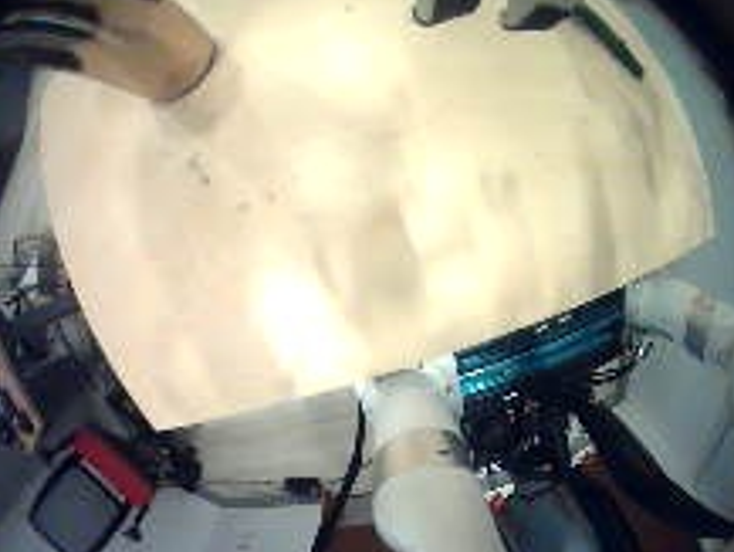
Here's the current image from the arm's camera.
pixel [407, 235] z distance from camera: 25.1 centimetres
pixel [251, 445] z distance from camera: 105.5 centimetres
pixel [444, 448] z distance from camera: 18.4 centimetres
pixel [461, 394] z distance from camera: 33.7 centimetres
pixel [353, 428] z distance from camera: 105.3 centimetres
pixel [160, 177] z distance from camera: 22.3 centimetres
